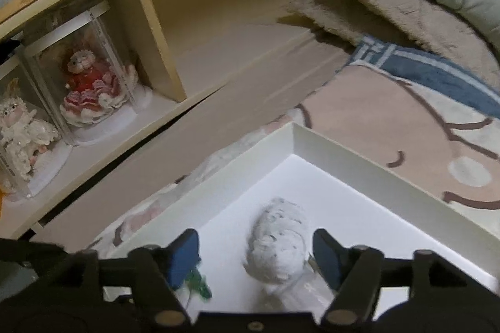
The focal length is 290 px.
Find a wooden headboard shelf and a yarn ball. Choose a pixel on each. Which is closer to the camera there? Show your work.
Wooden headboard shelf: pixel (181, 19), depth ≈ 65.9 cm
Yarn ball: pixel (279, 243), depth ≈ 23.9 cm
Depths: 23.9 < 65.9
Answer: yarn ball
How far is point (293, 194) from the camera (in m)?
0.329
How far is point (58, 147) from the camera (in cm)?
45.2
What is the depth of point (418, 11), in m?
0.425
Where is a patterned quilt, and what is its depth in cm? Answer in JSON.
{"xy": [409, 110], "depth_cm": 39.6}
